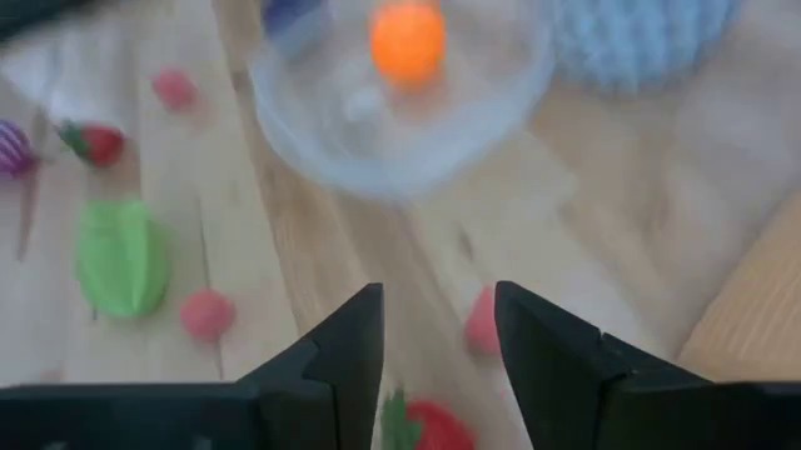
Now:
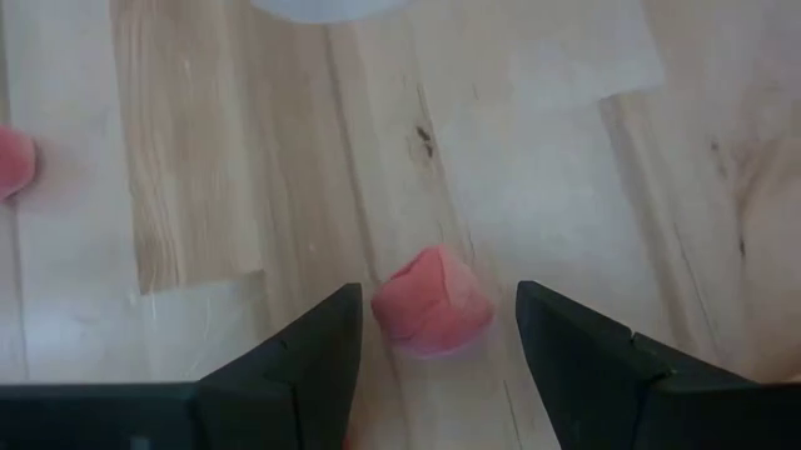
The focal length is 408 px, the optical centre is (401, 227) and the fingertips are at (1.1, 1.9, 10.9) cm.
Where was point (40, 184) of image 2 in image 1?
[235, 325]
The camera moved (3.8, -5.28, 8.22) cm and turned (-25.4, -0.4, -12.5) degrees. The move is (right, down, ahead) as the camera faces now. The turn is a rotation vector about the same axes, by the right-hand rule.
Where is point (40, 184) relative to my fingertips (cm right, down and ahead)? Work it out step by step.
In image 1: (235, 325)
Lens distortion: small
Without the rotation = (235, 325) rotated by (25.4, 0.4, 12.5) degrees = (239, 104)
Shift in x = 239 − 40 = 199 px
Pixels from centre = 239 − 401 = -162 px
Depth = (focal length × move right − pixels from centre × move ahead) ÷ shift = (408 × 3.8 − (-162) × 8.22) ÷ 199 = (1550.4 − (-1331.64)) ÷ 199 = 2882.04 ÷ 199 = 14.5 cm
Right of the camera ≈ -13.0 cm
Down from the camera ≈ -1.6 cm
From the fingertips = (right, down, depth) − fingertips = (-13.0, -1.6, 14.5) − (1.1, 1.9, 10.9) = (-14.1, -3.5, 3.6) cm
Between the fingers? no
